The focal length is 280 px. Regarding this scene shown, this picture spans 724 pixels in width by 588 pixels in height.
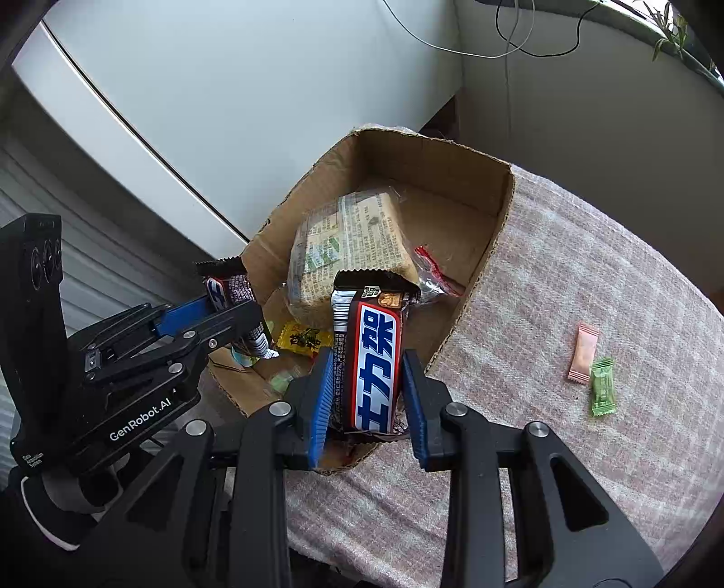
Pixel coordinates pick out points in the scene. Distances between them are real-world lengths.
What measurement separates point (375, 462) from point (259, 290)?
18.0 centimetres

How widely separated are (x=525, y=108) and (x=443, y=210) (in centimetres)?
48.0

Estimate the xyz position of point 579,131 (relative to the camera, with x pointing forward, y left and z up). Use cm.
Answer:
(39.5, -46.6, 33.4)

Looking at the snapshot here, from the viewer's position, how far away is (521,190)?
23.8 cm

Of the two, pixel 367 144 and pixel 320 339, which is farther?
pixel 367 144

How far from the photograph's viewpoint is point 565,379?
16.9 centimetres

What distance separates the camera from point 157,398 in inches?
3.14

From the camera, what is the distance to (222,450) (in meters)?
0.061

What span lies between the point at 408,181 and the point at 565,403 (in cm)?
25.3

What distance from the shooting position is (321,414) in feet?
0.269

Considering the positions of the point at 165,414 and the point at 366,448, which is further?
the point at 366,448

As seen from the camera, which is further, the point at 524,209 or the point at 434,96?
the point at 434,96

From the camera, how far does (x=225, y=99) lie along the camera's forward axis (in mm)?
202

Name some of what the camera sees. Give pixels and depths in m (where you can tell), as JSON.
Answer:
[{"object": "green sweet", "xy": [603, 386]}, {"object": "yellow packet", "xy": [305, 337], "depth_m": 0.221}, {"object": "checked tablecloth", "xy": [588, 271], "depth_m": 0.192}, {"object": "pink sweet", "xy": [583, 350], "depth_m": 0.167}]

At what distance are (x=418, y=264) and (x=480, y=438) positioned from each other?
0.167 meters

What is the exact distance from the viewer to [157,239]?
1.051 feet

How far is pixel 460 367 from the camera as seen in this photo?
198 millimetres

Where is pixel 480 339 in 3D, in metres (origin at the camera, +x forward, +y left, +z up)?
(0.202, -0.091, -0.042)
